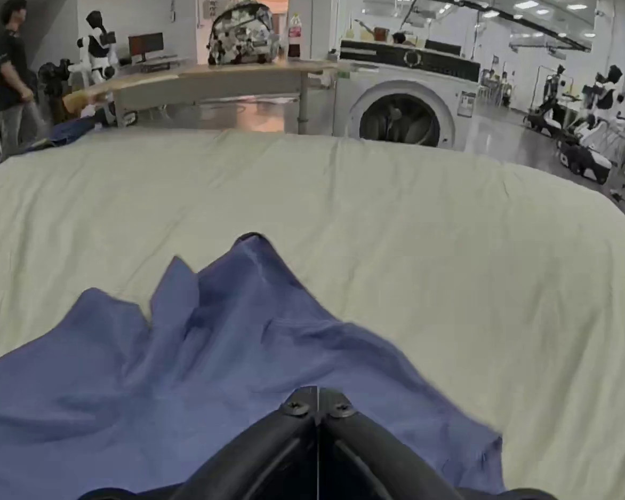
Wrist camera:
In terms of distance to the camera, which is greater: the spot at pixel (359, 230) or the spot at pixel (531, 50)? Answer: spot at pixel (531, 50)
how far away is the spot at pixel (384, 306) from the camera in this shot
Use metres. Answer: 0.291
Find how much deeper the spot at pixel (252, 210) is than the spot at pixel (146, 240) in this image. Use metres. Answer: 0.066
For this image, determine the depth of the spot at pixel (455, 442). Use metres. Answer: 0.174
how far away is the spot at pixel (455, 442) from the spot at pixel (531, 50)
Use metres. Answer: 8.296
Estimate depth: the spot at pixel (581, 293). Use metres. Answer: 0.303
For the log: distance between the spot at pixel (252, 210) and the spot at pixel (359, 230)? Use metres. Answer: 0.154
